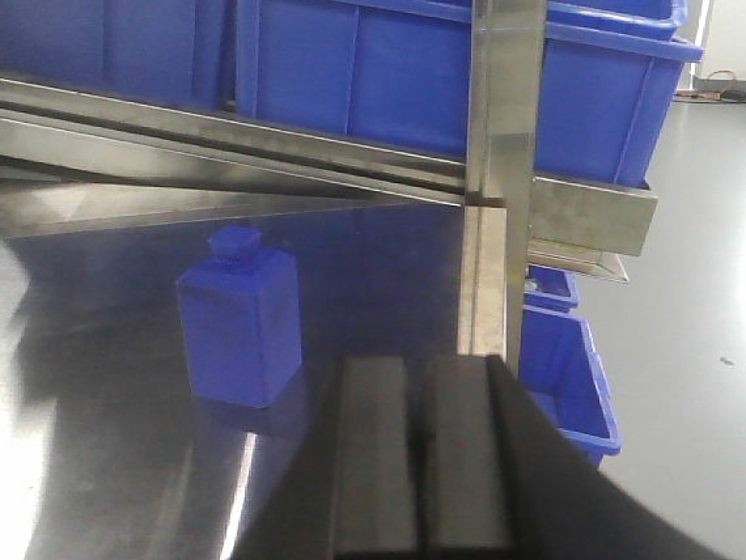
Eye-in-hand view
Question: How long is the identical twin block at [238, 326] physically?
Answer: Lengthwise, the identical twin block at [238, 326] comes in at around 9.5 cm.

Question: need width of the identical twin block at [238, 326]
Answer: For the identical twin block at [238, 326], the width is 6.0 cm.

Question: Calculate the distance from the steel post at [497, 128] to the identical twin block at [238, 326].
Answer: In the real scene, the steel post at [497, 128] and the identical twin block at [238, 326] are separated by 34.2 cm, point to point.

